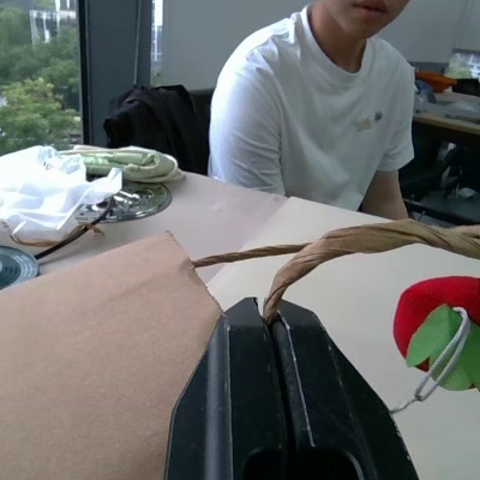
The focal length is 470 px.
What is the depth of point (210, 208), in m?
0.644
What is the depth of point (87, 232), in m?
0.538
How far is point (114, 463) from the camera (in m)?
0.093
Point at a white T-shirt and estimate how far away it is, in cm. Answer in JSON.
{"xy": [315, 103], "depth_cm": 85.5}
